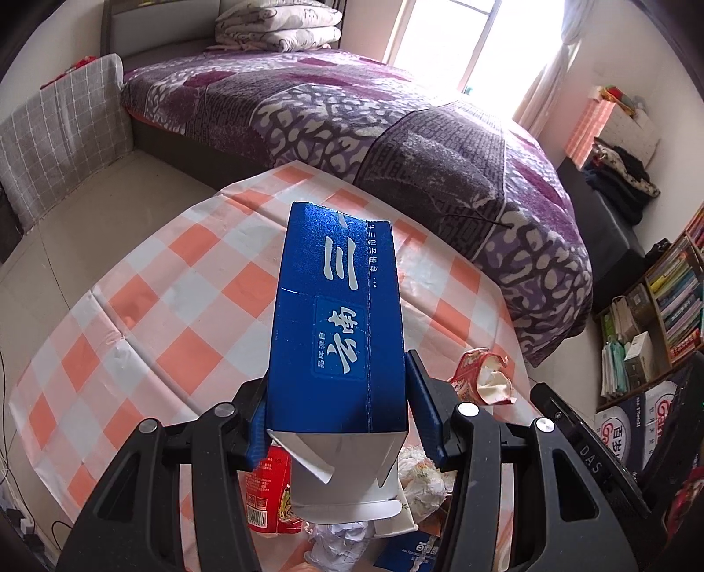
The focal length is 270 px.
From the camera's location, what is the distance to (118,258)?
1.813 ft

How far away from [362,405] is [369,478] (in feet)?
0.116

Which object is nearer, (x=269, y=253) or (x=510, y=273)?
(x=269, y=253)

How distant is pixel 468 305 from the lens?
14.35 inches

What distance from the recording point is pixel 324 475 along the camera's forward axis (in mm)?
85

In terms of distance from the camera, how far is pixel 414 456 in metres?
0.192

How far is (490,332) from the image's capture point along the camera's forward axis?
1.157 ft

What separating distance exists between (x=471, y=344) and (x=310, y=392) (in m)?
0.292

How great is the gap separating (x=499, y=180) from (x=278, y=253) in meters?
0.455

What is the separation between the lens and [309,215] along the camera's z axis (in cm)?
12.4

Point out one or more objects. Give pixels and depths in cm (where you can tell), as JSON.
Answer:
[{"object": "orange-and-white checked table", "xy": [167, 316], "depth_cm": 25.8}, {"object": "red packet", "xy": [269, 497], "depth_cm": 15.8}, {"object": "bookshelf", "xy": [660, 316]}, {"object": "long blue carton", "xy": [339, 326], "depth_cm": 10.6}]

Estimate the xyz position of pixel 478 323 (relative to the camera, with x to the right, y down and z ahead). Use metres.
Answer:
(0.186, 0.046, 0.351)

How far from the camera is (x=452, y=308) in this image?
1.147ft

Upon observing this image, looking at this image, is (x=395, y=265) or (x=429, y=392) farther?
(x=395, y=265)

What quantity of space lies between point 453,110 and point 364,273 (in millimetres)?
989

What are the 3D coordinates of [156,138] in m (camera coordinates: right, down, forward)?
(-0.721, -0.579, 0.717)

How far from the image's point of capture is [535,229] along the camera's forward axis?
39.7 centimetres

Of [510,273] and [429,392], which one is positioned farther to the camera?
[510,273]
